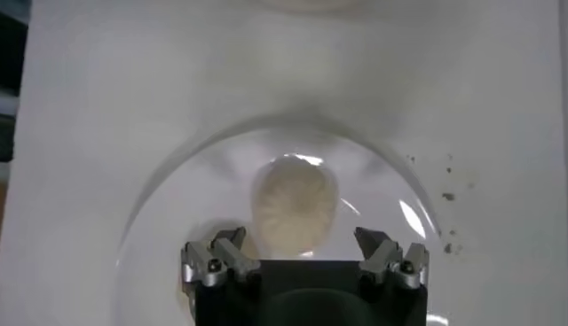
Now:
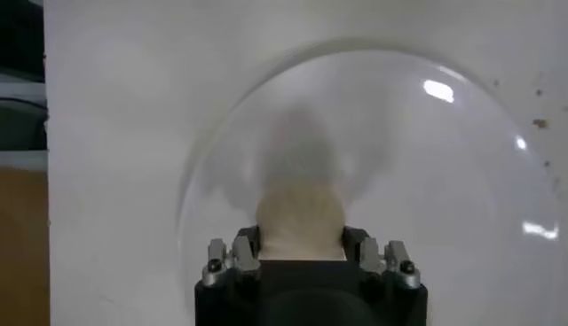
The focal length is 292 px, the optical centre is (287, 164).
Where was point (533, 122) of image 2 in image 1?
[443, 195]
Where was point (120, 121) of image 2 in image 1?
[72, 167]
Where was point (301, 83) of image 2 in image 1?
[238, 148]
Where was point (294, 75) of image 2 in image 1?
[233, 141]
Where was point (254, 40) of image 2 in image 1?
[203, 105]
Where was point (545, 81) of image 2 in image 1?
[453, 161]
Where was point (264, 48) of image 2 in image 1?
[212, 112]
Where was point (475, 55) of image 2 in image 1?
[396, 133]
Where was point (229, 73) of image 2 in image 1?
[178, 131]
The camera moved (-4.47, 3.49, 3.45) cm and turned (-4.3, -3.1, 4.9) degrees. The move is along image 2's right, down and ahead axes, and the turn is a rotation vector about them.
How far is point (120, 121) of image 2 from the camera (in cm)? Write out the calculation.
In image 1: (72, 167)
Lens distortion: small
With the camera's turn undone = (72, 167) rotated by (4.3, 3.1, -4.9) degrees = (96, 162)
Disparity in y = 162 - 121 = 41 px
Pixels from centre = 162 - 164 = -2 px
Depth = (focal length * move down - pixels from centre * move ahead) / disparity = (292 * 3.49 - (-2) * 3.45) / 41 = (1019.08 - (-6.9)) / 41 = 1025.98 / 41 = 25.0 cm
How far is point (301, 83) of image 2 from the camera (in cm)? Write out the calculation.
In image 1: (238, 148)
Lens distortion: small
With the camera's turn undone = (238, 148) rotated by (4.3, 3.1, -4.9) degrees = (252, 130)
Disparity in x = 252 - 301 = -49 px
Pixels from centre = 252 - 287 = -35 px
Depth = (focal length * move right - pixels from centre * move ahead) / disparity = (292 * (-4.47) - (-35) * 3.45) / (-49) = (-1305.24 - (-120.75)) / (-49) = -1184.49 / (-49) = 24.2 cm
